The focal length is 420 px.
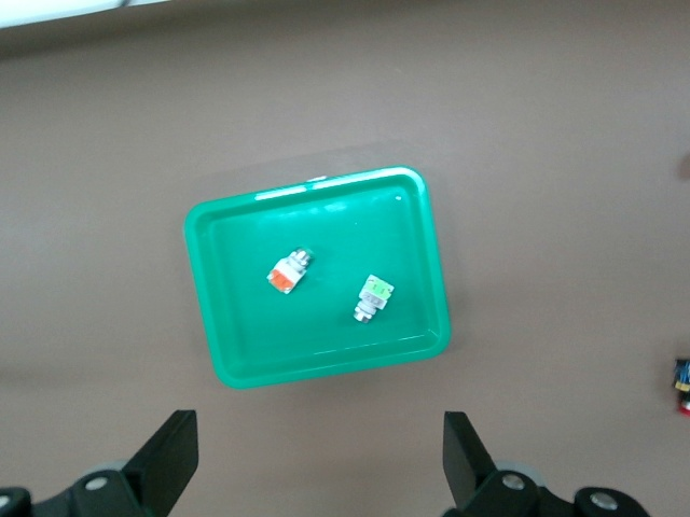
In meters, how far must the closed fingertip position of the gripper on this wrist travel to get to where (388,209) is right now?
0.45

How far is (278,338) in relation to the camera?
605 millimetres

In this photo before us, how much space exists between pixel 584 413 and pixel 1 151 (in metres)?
0.92

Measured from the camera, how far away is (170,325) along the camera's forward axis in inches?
23.90

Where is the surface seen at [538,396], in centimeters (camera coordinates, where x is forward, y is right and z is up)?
(60.0, 27.5, -19.3)

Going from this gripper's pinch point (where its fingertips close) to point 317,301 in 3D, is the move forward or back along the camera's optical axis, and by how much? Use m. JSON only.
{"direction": "forward", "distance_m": 0.434}

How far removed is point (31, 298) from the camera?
1.998ft

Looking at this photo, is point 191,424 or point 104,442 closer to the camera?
point 191,424

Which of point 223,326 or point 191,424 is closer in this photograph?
point 191,424

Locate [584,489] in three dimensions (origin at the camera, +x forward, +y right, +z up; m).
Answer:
(0.100, 0.057, -0.055)

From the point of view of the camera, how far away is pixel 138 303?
60.5 cm

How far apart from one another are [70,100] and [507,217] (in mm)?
633

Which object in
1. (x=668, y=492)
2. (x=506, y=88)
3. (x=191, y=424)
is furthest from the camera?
(x=668, y=492)

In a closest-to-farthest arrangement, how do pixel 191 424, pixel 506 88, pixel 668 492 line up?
pixel 191 424
pixel 506 88
pixel 668 492

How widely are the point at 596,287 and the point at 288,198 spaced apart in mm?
448

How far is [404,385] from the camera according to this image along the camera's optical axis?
605 mm

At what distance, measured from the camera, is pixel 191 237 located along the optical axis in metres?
0.56

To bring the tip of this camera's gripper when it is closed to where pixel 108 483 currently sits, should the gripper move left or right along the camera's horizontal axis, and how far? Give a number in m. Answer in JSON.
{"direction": "left", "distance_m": 0.050}

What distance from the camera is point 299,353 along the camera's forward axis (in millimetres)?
606

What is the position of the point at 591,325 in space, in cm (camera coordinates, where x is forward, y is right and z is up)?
(58.9, 34.5, -8.9)

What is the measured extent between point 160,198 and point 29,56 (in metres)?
0.26

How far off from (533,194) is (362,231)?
0.790ft

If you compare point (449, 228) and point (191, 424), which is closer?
point (191, 424)

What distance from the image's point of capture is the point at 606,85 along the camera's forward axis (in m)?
0.56

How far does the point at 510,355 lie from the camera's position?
0.60 metres

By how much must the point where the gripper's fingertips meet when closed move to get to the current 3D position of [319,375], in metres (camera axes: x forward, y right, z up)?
(0.413, -0.029, -0.093)

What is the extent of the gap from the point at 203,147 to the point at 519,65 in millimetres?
447
